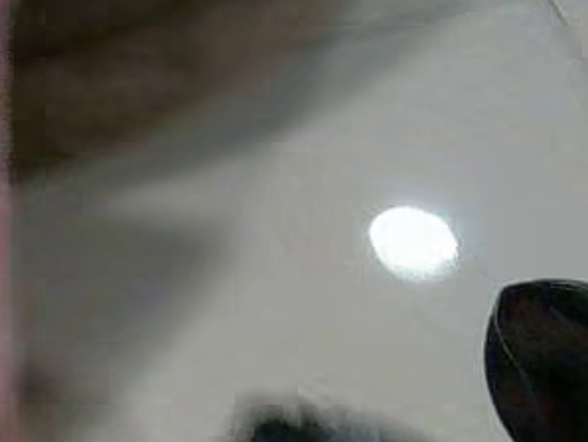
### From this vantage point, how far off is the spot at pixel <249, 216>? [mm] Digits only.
586

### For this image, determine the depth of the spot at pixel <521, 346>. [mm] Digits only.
101

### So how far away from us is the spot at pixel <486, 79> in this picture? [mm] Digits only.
664

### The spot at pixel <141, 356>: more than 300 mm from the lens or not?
yes

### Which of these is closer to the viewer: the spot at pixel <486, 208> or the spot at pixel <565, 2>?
spot at pixel <486, 208>

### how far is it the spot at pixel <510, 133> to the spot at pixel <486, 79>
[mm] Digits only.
51

